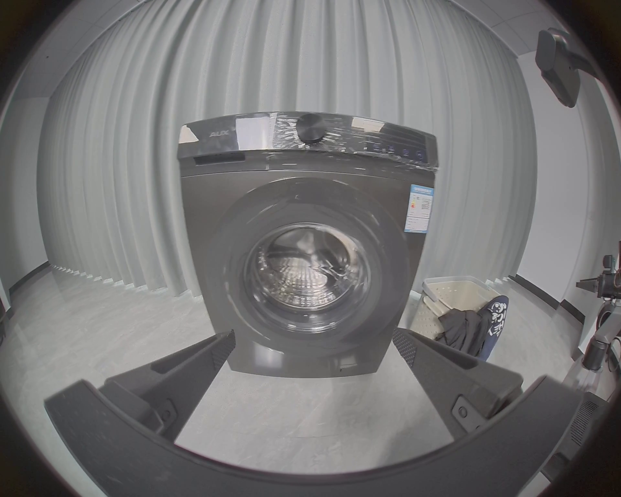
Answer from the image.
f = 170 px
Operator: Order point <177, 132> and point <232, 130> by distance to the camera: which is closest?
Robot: point <232, 130>
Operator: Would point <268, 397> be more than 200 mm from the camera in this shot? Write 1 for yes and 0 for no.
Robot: 1
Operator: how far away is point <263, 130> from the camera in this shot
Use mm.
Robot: approx. 275 mm
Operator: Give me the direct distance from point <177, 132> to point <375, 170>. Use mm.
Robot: approx. 1028 mm
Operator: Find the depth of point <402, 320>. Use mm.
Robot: approx. 866 mm
